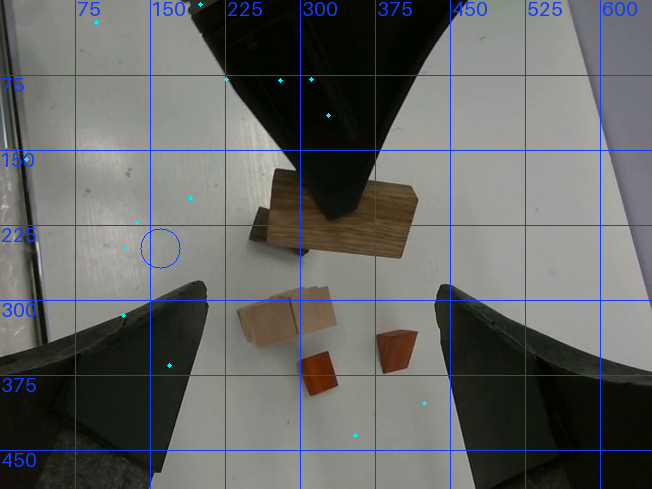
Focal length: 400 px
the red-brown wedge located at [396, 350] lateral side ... Right
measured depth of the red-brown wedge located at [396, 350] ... 41 cm
